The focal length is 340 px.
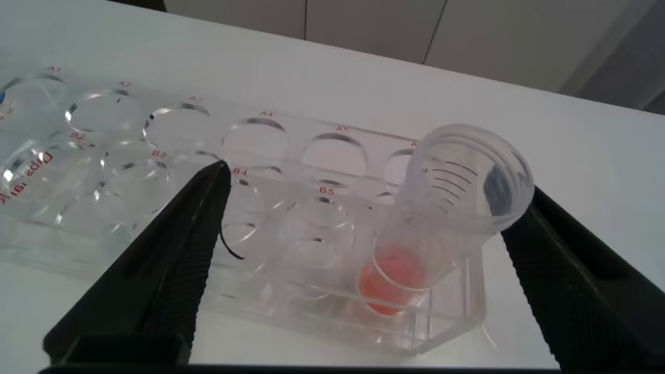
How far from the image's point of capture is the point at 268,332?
6.63 inches

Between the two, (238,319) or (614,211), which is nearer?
(238,319)

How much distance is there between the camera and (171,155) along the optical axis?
0.15 metres

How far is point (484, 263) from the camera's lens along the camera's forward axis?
20.2cm

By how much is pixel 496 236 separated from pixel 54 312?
0.820 ft

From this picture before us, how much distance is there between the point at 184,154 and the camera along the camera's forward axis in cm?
15.1

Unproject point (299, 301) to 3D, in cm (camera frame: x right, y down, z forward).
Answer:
(-1.4, 6.1, 17.8)

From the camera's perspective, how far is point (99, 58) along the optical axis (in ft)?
0.91

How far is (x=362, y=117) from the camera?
265mm

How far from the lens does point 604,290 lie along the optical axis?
0.232 feet

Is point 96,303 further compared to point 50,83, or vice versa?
point 50,83

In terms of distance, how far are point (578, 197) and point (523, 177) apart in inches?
7.80

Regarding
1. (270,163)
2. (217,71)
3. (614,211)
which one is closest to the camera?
(270,163)

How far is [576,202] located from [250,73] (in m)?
0.27

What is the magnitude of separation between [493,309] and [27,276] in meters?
0.25

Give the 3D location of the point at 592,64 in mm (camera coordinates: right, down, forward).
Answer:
(563, -255, 702)

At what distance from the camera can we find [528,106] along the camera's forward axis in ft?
0.96

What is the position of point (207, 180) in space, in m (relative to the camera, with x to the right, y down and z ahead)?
(-0.036, -0.002, 0.103)

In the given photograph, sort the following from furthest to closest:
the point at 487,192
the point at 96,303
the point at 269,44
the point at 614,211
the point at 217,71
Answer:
the point at 269,44 > the point at 217,71 > the point at 614,211 > the point at 487,192 > the point at 96,303

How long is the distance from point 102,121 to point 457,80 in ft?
0.92

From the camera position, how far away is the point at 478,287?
0.19 m

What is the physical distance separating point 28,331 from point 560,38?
0.93m
